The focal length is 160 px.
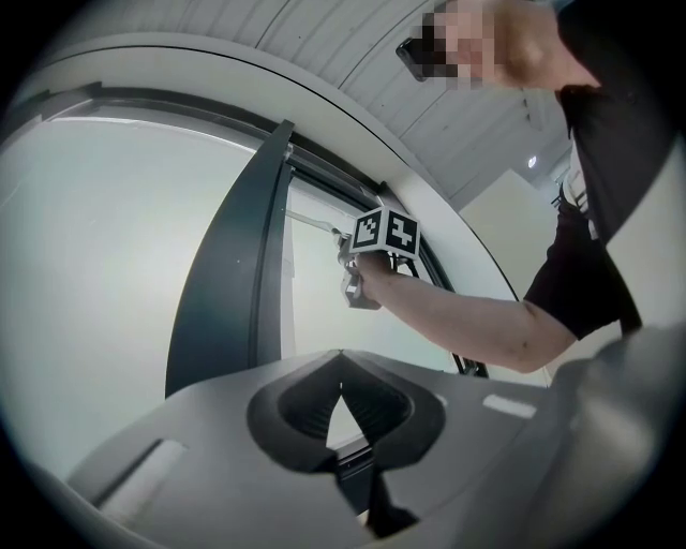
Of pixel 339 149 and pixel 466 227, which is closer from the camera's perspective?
pixel 466 227

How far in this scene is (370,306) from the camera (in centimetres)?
27.4

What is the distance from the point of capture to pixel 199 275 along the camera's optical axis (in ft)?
0.439

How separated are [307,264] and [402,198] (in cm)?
107.3

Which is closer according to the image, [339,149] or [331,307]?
[331,307]

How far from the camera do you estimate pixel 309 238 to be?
17.49 inches

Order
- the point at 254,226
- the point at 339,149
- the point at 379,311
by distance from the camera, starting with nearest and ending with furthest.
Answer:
the point at 254,226, the point at 379,311, the point at 339,149

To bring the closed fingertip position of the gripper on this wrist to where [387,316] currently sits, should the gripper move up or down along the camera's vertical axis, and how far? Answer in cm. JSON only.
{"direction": "down", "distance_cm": 7.2}

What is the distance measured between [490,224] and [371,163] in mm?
965

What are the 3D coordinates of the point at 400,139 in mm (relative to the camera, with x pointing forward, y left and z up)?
(1208, -544, 1266)

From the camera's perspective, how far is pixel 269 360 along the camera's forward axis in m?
0.158

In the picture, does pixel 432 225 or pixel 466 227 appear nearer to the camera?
pixel 466 227

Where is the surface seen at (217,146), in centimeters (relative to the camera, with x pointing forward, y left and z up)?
(40.5, 45.3, 46.7)

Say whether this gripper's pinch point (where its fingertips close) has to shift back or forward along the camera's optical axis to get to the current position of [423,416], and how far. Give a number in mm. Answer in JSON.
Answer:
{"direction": "back", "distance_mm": 67}

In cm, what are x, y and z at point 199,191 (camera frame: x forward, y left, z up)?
(28.8, 34.1, 20.1)

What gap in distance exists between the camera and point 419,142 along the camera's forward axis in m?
1.231

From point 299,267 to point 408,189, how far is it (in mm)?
1124

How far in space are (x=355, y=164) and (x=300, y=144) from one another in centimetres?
44.3

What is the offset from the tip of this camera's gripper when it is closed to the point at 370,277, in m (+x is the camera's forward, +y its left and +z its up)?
(0.136, -0.035, 0.050)

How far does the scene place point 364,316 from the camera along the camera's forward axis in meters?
0.408

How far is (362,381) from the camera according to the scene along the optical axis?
0.081 m

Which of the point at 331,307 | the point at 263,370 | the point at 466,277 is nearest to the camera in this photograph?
the point at 263,370

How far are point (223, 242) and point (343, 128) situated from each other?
1227mm

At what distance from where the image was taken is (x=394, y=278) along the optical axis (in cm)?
22.0

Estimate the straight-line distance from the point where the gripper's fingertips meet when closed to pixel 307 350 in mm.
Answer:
193

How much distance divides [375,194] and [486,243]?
96.2cm

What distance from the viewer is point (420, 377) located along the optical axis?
0.064m
